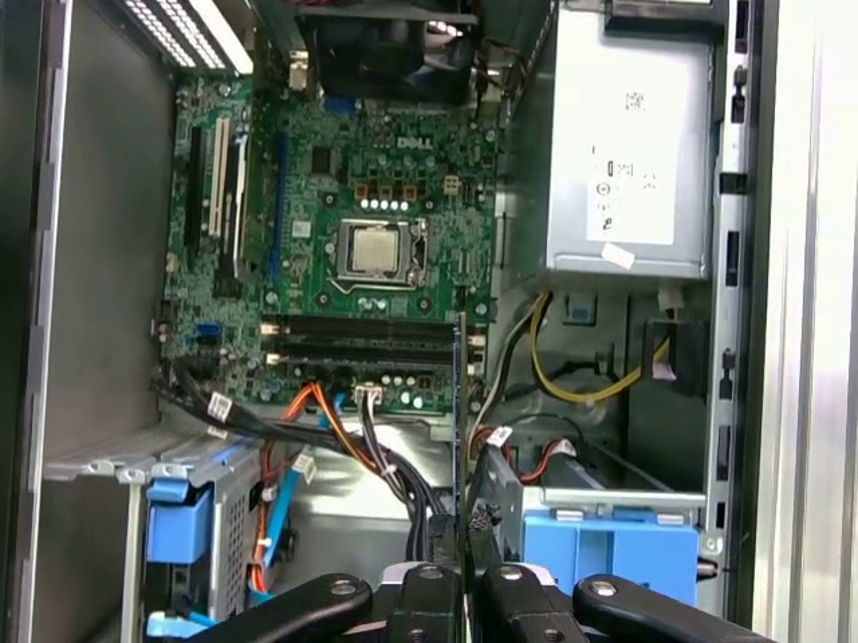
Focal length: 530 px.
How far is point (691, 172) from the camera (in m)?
0.259
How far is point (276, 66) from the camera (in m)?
0.367
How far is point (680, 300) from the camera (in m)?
0.278
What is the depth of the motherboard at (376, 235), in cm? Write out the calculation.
Actual size ≈ 24.4 cm
Opposite edges: (171, 216), (494, 246)
Size in pixels = √((494 − 171)² + (246 − 216)²) = 324 px
Depth = focal length × actual size / size in pixels = 530 × 24.4 / 324 = 39.9 cm
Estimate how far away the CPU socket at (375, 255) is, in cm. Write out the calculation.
Actual size ≈ 6.7 cm
Opposite edges: (335, 255), (425, 255)
Size in pixels = 425 − 335 = 90 px
Depth = focal length × actual size / size in pixels = 530 × 6.7 / 90 = 39.5 cm
